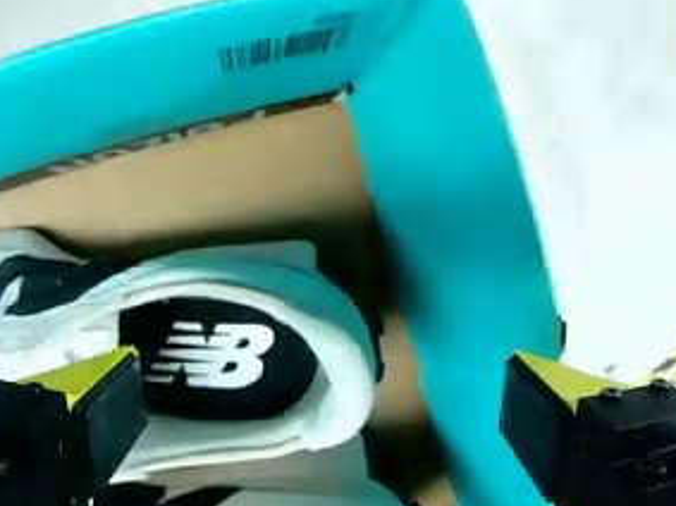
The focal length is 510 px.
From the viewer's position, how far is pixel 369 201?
0.884 feet

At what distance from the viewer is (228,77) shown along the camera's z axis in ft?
0.544

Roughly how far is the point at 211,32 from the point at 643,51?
1.489 meters

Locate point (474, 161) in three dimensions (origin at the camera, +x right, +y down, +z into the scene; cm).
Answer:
(4.1, -2.7, 14.6)

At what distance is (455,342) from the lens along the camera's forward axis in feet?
0.681

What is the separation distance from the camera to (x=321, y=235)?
10.51 inches

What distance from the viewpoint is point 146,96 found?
16.3 centimetres

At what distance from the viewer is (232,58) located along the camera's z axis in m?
0.148

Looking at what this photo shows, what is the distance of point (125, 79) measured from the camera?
14.1 centimetres

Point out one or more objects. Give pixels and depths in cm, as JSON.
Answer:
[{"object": "shoes", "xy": [156, 347], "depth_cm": 21.7}]

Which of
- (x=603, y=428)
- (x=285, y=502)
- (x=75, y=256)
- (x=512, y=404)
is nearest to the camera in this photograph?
(x=603, y=428)

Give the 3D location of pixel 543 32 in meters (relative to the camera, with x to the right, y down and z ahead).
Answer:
(0.531, -0.547, 1.126)

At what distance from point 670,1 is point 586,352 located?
3.648 feet

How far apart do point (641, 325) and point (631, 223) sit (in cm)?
28.7

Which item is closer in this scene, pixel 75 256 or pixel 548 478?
pixel 548 478

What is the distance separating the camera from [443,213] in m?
0.183

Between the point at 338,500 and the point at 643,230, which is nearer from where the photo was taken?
the point at 338,500

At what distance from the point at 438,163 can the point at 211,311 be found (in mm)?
118
